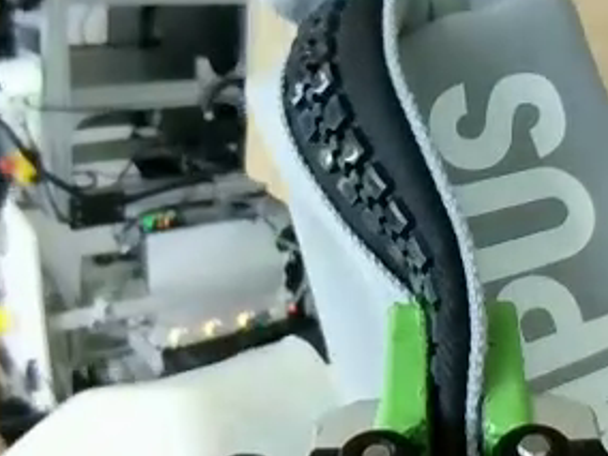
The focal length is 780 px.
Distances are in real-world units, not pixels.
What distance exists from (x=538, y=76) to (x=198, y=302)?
2137 mm

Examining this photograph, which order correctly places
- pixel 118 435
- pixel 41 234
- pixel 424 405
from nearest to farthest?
pixel 424 405 < pixel 118 435 < pixel 41 234

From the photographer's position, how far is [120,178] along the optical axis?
7.009 ft

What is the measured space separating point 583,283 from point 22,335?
87.84 inches

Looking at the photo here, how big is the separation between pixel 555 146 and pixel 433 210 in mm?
34

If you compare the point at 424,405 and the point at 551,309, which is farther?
the point at 551,309

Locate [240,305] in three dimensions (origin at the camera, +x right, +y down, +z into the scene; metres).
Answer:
(-0.189, 0.228, 2.306)

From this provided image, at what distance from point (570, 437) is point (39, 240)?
2105mm

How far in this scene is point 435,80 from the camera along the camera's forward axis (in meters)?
0.16

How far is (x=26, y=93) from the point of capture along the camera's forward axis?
187.0cm

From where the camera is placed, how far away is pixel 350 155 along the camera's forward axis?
14.9cm

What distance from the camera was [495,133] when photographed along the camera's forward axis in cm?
15.4

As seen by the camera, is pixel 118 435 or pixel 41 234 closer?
pixel 118 435

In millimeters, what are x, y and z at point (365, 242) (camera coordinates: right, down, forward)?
(11, 3, 148)

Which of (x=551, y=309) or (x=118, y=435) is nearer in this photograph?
(x=551, y=309)

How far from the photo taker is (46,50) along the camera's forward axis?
185.8cm

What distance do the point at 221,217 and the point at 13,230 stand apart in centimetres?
60.5

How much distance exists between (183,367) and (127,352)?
0.36m

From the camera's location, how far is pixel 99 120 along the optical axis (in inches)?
86.60

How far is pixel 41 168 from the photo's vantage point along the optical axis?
6.293 ft

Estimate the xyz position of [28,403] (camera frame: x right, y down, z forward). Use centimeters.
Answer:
(-84.8, 54.1, 226.7)

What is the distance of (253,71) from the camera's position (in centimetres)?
58.2

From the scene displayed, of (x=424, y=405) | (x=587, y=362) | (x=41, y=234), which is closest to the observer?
(x=424, y=405)
